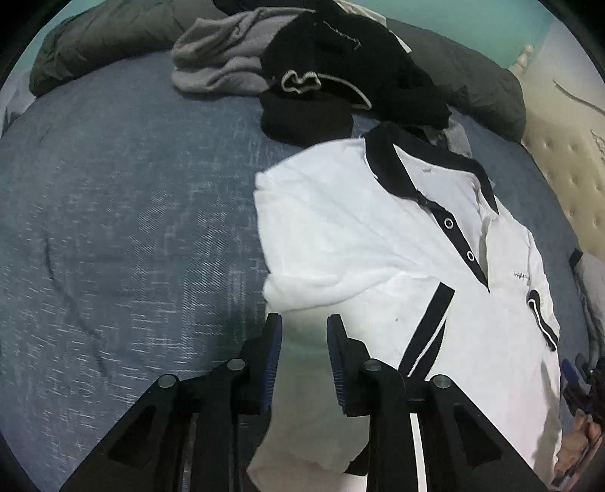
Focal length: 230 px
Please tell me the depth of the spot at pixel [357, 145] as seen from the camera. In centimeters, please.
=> 22.2
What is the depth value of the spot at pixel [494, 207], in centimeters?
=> 26.0
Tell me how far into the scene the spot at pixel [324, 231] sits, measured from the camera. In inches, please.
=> 6.5
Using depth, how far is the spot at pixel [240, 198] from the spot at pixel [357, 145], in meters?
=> 0.138
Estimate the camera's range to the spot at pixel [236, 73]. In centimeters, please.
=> 22.1
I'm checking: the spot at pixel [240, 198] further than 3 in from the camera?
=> Yes
